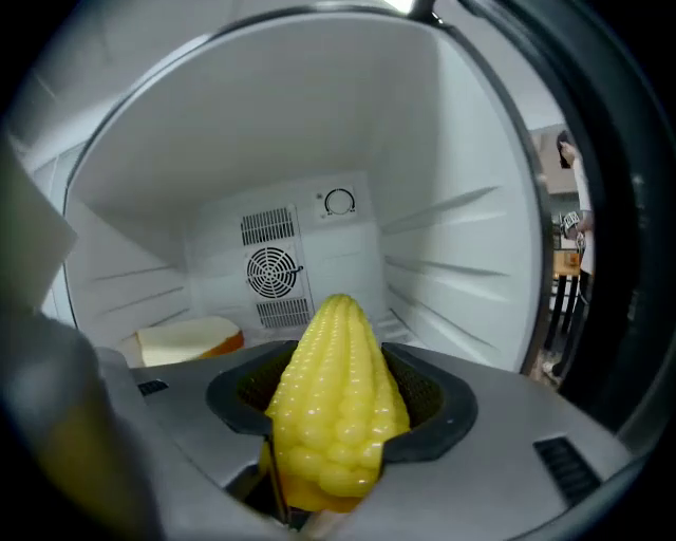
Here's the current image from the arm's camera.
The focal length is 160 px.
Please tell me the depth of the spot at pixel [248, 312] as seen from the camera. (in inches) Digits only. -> 9.7
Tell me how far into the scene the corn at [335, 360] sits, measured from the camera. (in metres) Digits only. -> 0.087
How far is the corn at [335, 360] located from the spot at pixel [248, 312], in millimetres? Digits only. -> 223
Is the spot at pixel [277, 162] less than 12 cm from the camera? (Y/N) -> N.
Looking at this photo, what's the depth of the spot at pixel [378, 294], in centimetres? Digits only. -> 24.9
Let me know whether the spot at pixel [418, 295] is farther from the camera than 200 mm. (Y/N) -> N.
